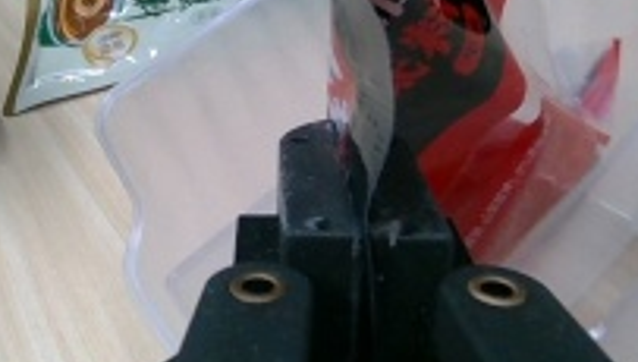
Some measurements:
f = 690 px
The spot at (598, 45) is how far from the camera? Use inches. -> 7.5 in.
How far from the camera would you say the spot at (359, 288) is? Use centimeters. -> 8.0 cm.
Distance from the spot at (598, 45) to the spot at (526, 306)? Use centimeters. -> 14.0 cm.
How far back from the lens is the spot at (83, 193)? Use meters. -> 0.292 m.
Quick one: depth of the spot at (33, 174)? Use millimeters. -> 309 mm.
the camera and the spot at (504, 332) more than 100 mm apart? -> No.
